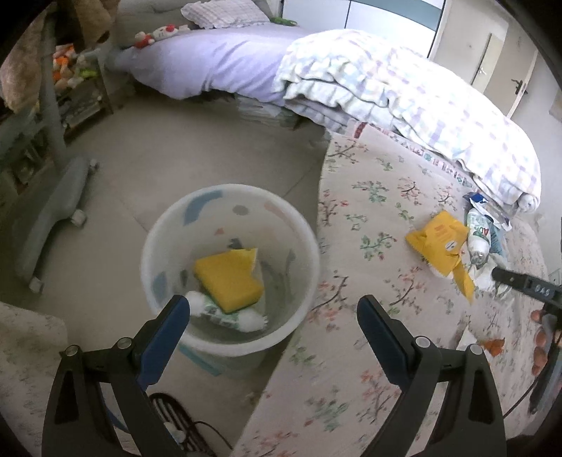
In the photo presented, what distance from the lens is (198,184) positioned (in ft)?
2.123

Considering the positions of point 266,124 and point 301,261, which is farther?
point 266,124

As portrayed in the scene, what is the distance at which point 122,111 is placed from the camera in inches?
36.40

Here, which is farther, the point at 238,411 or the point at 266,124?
the point at 266,124

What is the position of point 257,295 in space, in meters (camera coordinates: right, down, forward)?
(-0.022, 0.075, 0.272)

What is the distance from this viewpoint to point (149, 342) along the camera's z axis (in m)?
0.061

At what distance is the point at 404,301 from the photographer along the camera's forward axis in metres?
0.189

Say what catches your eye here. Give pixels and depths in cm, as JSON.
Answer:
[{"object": "yellow box", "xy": [228, 278], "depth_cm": 27.0}, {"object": "white-green bottle", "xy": [224, 317], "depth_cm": 25.7}, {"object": "floral bed cover", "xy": [369, 218], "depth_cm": 23.6}, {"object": "white trash bin", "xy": [228, 190], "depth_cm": 24.9}, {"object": "purple bed", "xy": [218, 60], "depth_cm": 50.8}, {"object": "folded checked quilt", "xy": [404, 95], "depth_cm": 30.6}]

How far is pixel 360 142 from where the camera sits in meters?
0.283

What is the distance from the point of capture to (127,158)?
27.57 inches

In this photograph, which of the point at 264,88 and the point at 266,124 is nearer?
the point at 264,88

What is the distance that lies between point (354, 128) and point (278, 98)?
29.0 cm

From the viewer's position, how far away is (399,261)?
0.697 feet

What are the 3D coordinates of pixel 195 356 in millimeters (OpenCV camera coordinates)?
(-134, 201, 309)

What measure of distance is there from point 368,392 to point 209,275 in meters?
0.226

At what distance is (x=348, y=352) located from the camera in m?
0.161

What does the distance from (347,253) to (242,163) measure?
0.597m

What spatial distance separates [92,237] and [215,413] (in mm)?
621
